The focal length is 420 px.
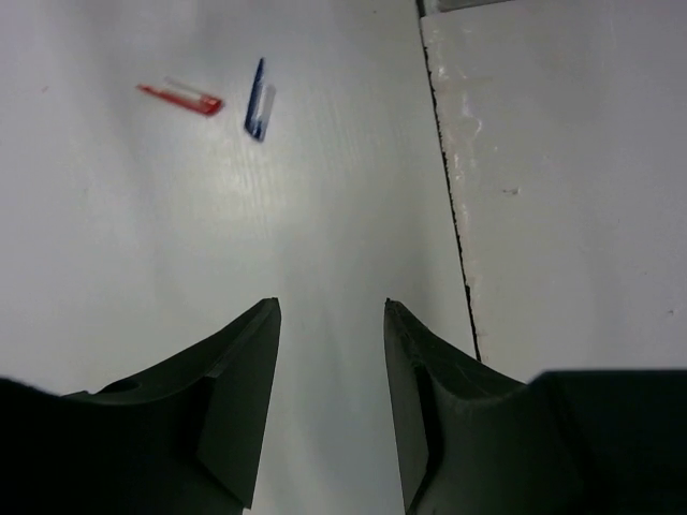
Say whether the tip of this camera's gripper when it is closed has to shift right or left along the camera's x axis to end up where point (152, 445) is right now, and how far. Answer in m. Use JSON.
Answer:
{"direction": "left", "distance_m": 0.020}

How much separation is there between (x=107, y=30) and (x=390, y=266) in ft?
0.758

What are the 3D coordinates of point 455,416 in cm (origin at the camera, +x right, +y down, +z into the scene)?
(1.4, 2.0, 5.4)

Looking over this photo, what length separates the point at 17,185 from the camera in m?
0.260

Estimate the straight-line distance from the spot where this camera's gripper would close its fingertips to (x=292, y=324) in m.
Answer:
0.145

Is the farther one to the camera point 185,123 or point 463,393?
point 185,123

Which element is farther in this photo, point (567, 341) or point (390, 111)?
point (567, 341)

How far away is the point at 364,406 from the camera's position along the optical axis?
30.1cm

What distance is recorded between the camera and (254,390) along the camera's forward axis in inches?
4.51

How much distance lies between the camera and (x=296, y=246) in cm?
28.2

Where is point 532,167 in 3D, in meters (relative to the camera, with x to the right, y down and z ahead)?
(0.128, -0.062, 0.288)

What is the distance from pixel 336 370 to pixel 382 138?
0.532 ft

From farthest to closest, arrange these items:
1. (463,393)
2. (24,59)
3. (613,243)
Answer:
(613,243)
(24,59)
(463,393)

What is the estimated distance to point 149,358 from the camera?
0.281 metres

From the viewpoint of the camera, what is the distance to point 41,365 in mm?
274

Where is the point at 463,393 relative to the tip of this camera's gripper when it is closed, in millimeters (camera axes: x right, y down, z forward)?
(25, 3, -82)

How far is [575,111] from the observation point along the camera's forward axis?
287mm

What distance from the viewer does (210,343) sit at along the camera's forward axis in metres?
0.102

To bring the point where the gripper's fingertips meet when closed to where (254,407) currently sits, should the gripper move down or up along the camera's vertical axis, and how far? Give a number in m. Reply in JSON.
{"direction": "down", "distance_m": 0.022}

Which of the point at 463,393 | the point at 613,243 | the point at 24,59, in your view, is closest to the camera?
the point at 463,393

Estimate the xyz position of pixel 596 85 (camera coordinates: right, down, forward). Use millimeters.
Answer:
(171, -119, 287)

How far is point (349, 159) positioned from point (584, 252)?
181 mm

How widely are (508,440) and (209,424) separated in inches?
2.19

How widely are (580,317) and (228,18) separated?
12.39 inches

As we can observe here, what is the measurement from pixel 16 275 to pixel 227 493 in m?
0.260

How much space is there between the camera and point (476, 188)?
28.6 cm

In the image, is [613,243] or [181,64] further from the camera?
[613,243]
